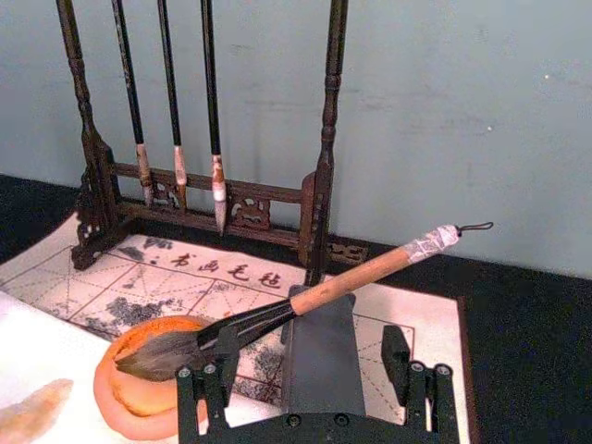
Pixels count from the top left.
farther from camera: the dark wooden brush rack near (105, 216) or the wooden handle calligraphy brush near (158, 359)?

the dark wooden brush rack

